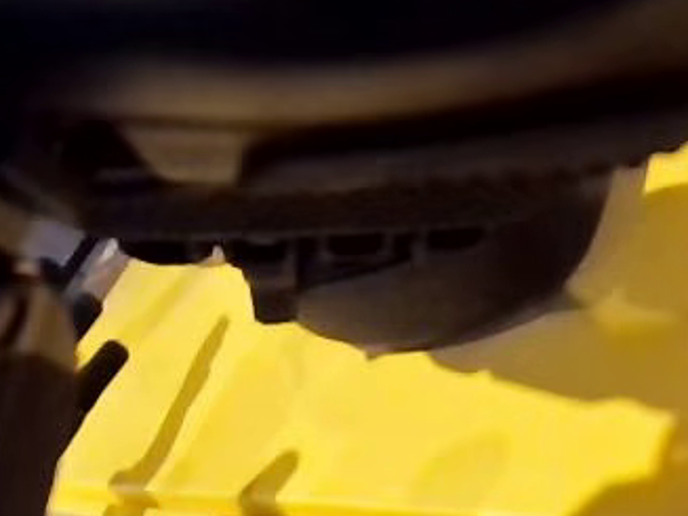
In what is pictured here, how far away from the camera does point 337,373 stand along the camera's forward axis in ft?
0.694

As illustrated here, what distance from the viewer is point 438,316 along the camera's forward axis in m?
0.130

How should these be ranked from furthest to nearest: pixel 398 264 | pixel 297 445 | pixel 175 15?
1. pixel 297 445
2. pixel 398 264
3. pixel 175 15

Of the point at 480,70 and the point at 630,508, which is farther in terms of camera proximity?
the point at 630,508

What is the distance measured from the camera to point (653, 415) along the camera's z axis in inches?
5.20

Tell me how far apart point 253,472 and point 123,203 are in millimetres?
163

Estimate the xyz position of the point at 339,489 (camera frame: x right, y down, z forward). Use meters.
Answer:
(0.000, 0.066, 0.172)

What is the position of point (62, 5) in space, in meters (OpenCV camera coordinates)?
(-0.020, -0.017, 0.045)

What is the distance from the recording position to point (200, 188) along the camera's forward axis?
61 millimetres

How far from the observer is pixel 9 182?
0.181 feet

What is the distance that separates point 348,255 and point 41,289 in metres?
0.051

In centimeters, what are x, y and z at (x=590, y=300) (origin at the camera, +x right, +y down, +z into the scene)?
(6.0, 1.1, 16.4)

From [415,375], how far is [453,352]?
0.50 inches

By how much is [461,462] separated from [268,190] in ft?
0.369

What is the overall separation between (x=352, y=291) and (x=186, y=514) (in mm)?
149

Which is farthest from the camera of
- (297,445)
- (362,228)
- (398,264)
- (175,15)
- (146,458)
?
(146,458)

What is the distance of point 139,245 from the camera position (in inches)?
3.23

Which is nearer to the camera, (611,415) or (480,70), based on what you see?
(480,70)

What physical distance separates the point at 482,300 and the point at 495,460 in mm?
43

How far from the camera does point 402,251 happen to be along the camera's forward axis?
0.109 m

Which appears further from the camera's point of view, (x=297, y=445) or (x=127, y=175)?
(x=297, y=445)

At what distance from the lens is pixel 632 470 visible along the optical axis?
0.126 m

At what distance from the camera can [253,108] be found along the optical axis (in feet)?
0.174
